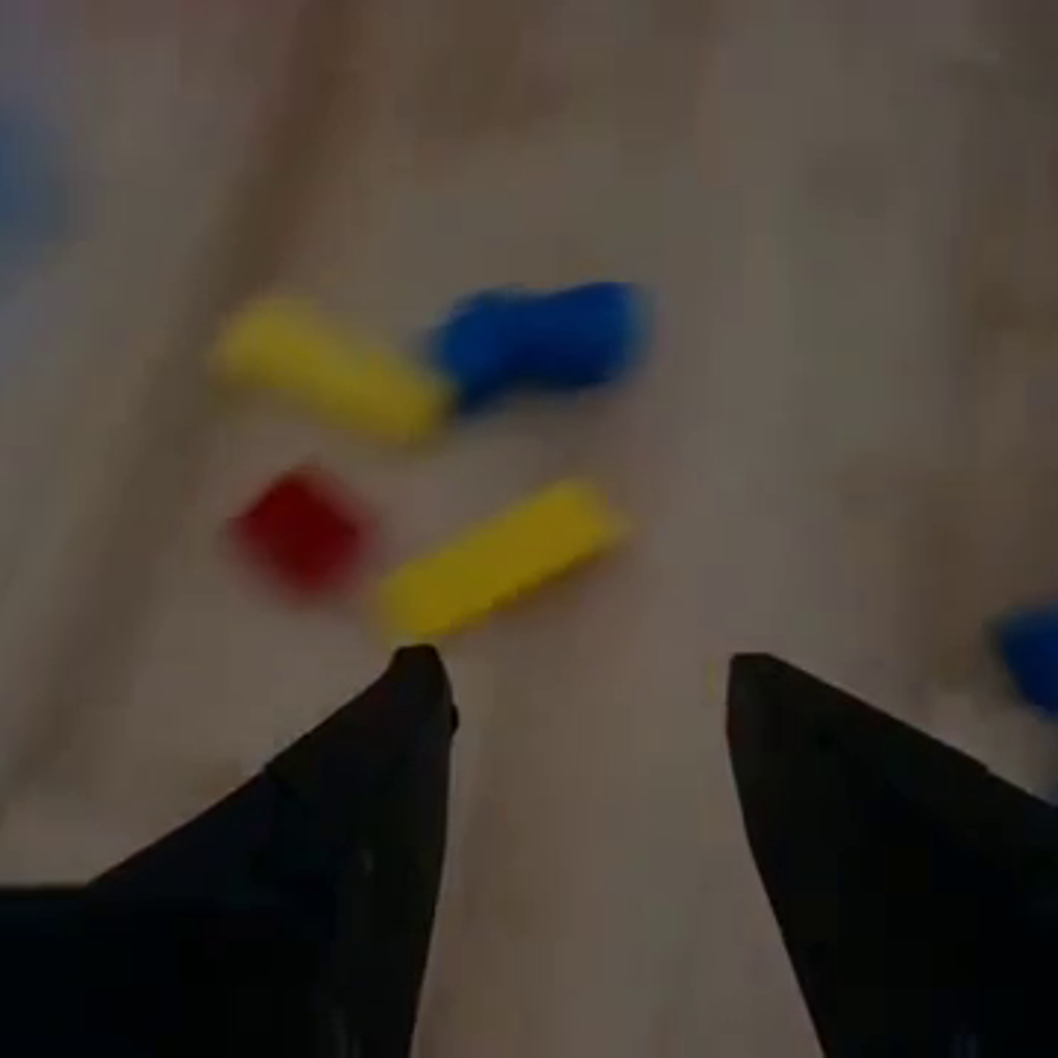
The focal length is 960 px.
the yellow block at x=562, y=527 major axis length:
0.078 m
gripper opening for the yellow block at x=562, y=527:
0.024 m
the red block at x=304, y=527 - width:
0.036 m
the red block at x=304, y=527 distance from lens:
0.287 m
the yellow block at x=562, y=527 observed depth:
0.302 m
